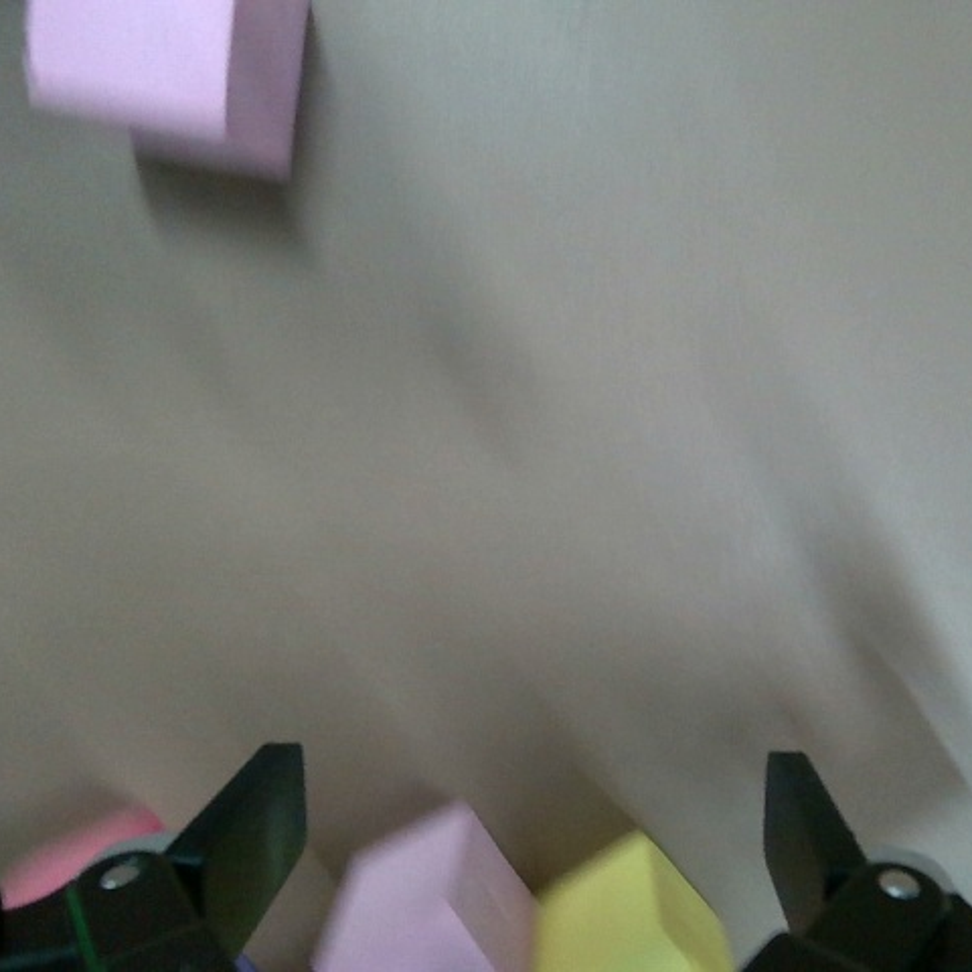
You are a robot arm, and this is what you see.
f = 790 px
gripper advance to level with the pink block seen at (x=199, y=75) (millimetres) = 87
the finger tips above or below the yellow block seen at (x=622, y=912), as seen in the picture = above
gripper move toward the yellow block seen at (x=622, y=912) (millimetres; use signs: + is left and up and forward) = [-25, -118, 140]
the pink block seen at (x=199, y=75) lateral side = left
